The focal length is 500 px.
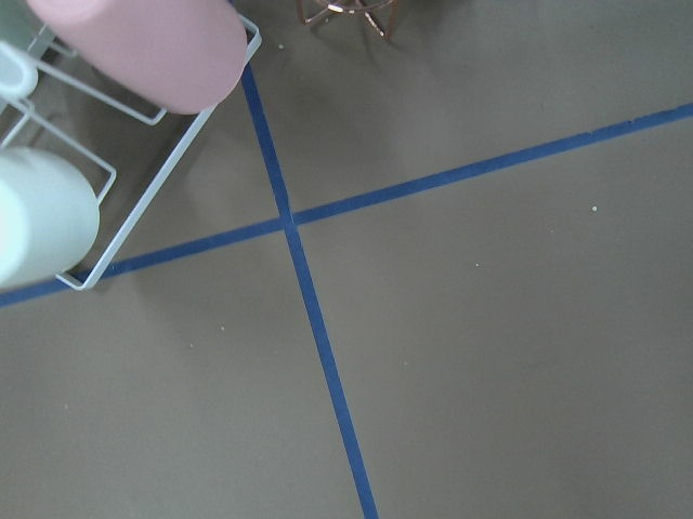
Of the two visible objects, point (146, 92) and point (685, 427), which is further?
point (685, 427)

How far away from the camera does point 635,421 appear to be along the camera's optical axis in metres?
0.374

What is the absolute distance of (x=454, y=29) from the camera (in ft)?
1.230

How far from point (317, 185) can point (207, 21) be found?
0.139 meters

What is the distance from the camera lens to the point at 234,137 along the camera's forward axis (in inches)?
14.58

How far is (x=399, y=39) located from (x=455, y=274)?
0.179 meters

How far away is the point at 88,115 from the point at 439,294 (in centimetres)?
28.9

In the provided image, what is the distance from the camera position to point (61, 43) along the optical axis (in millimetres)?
365

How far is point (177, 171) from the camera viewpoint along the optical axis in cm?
36.9

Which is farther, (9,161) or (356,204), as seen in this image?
(356,204)

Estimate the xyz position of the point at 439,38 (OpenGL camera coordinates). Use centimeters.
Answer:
(6.8, 16.7, -37.5)

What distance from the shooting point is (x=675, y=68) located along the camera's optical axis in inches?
14.87

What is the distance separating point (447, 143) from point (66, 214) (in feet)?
0.838

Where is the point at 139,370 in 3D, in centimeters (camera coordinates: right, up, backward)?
(-15.1, -7.9, -36.7)

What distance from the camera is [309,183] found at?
1.217ft

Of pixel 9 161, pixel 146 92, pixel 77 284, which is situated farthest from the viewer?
pixel 77 284

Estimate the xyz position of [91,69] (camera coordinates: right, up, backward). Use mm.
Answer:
(-187, 142, -368)

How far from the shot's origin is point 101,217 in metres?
0.367

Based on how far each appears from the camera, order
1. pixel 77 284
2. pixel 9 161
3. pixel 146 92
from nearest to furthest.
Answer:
pixel 9 161, pixel 146 92, pixel 77 284

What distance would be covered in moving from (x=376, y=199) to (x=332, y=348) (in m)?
0.115

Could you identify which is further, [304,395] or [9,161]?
[304,395]

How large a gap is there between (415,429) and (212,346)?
6.32 inches

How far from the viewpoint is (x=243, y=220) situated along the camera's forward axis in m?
0.370
